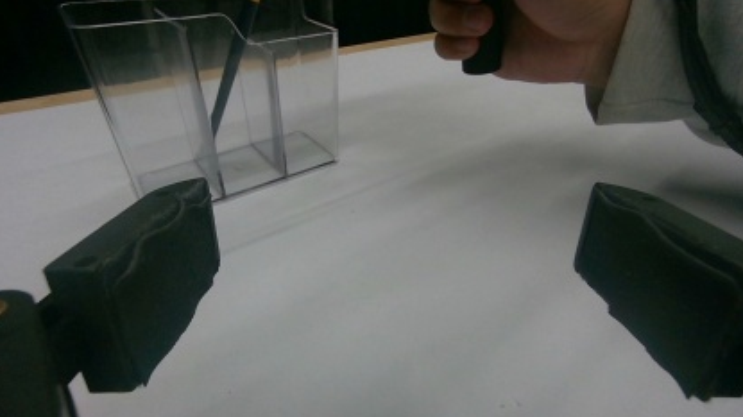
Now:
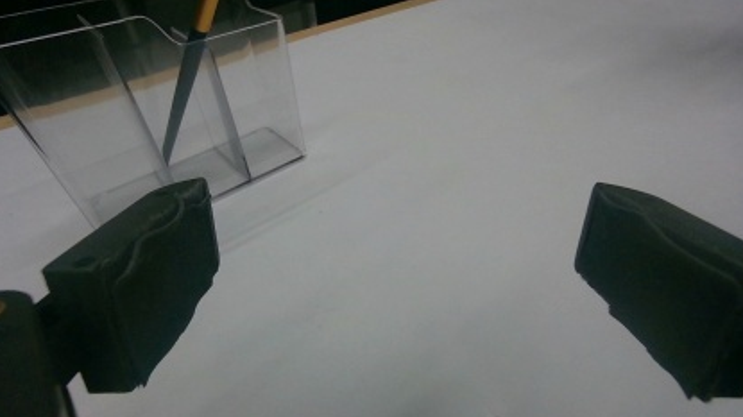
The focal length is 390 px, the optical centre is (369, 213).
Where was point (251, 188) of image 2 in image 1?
[286, 184]
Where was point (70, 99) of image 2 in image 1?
[145, 81]
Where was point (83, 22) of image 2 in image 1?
[161, 14]
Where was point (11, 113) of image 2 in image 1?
[95, 88]
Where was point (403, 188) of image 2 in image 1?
[428, 198]
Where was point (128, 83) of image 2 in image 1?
[198, 72]
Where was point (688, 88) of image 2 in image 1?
[686, 137]
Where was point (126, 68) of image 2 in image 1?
[197, 60]
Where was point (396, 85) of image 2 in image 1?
[419, 108]
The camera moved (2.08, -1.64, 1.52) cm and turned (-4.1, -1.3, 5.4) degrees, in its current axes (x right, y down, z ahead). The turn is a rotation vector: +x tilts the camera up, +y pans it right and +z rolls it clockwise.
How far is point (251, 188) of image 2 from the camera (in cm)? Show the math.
In image 1: (286, 184)
Lens distortion: small
With the camera's turn undone = (286, 184) rotated by (4.1, 1.3, -5.4) degrees = (291, 164)
Disparity in x = 291 - 251 = 40 px
Pixels from centre = 291 - 369 = -78 px
Depth = (focal length · move right - pixels from centre · move ahead) / disparity = (390 · 2.08 - (-78) · 1.52) / 40 = (811.2 - (-118.56)) / 40 = 929.76 / 40 = 23.2 cm
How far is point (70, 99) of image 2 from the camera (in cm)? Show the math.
In image 1: (145, 81)
Lens distortion: small
With the camera's turn undone = (145, 81) rotated by (4.1, 1.3, -5.4) degrees = (138, 73)
Disparity in x = 138 - 70 = 68 px
Pixels from centre = 138 - 369 = -231 px
Depth = (focal length · move right - pixels from centre · move ahead) / disparity = (390 · 2.08 - (-231) · 1.52) / 68 = (811.2 - (-351.12)) / 68 = 1162.32 / 68 = 17.1 cm
